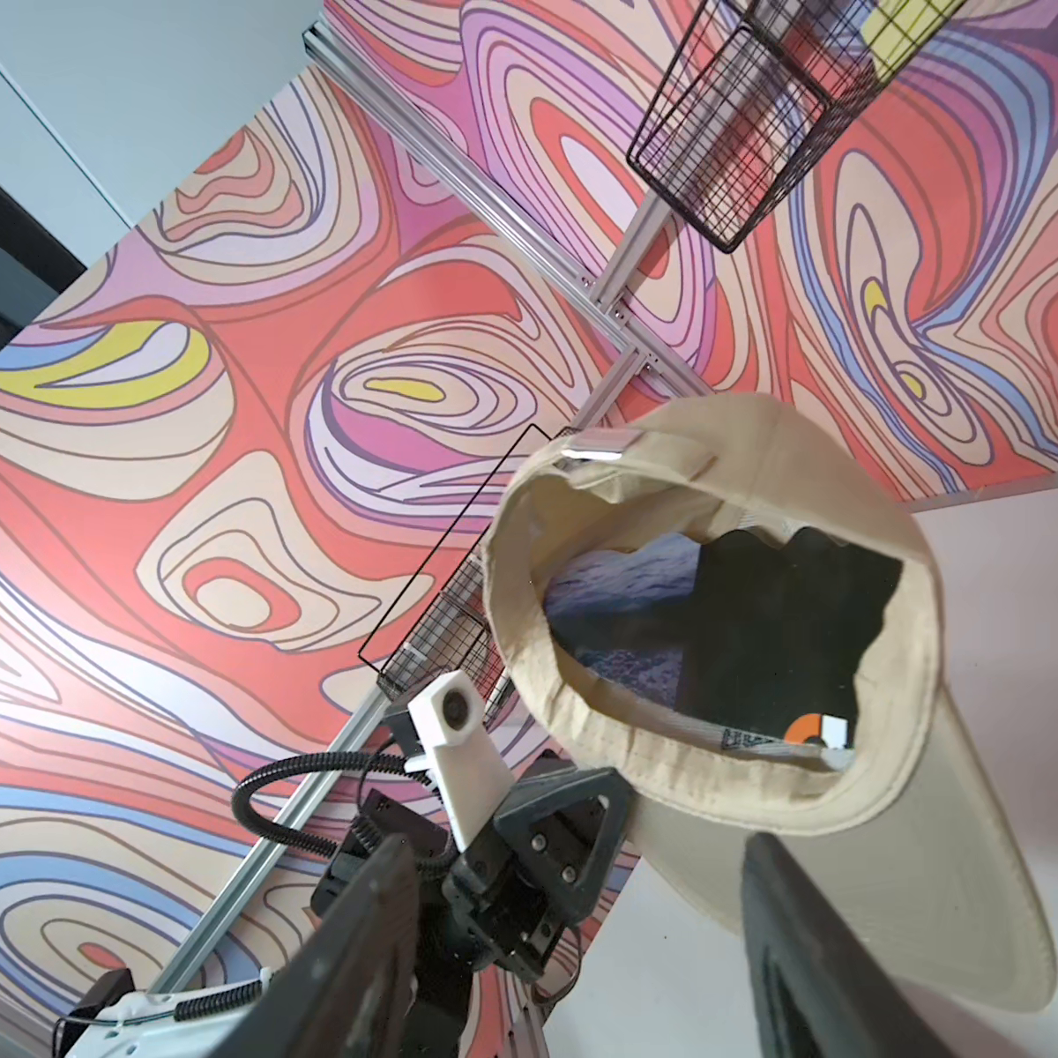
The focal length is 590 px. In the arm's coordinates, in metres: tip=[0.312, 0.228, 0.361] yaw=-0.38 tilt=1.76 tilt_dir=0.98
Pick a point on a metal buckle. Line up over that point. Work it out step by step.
Metal buckle: pixel (593, 450)
Going straight down, the gripper lands: below the image
Gap right in the image ~ 0.041 m
Gap up in the image ~ 0.118 m
Image right, in the arm's axes = (cos(yaw), sin(yaw)) = (cos(-0.38), sin(-0.38)) = (0.929, -0.371)
Image up, in the arm's axes = (-sin(yaw), cos(yaw)) = (0.371, 0.929)
Move = gap right * image right + gap up * image up = 0.041 * (0.929, -0.371) + 0.118 * (0.371, 0.929) = (0.082, 0.094) m
Goal = tip + move = (0.312, 0.228) + (0.082, 0.094) = (0.394, 0.322) m
Length of the move = sqrt(0.082**2 + 0.094**2) = 0.125 m
Already lined up (within 0.02 m)? 0.125 >= 0.02, so no
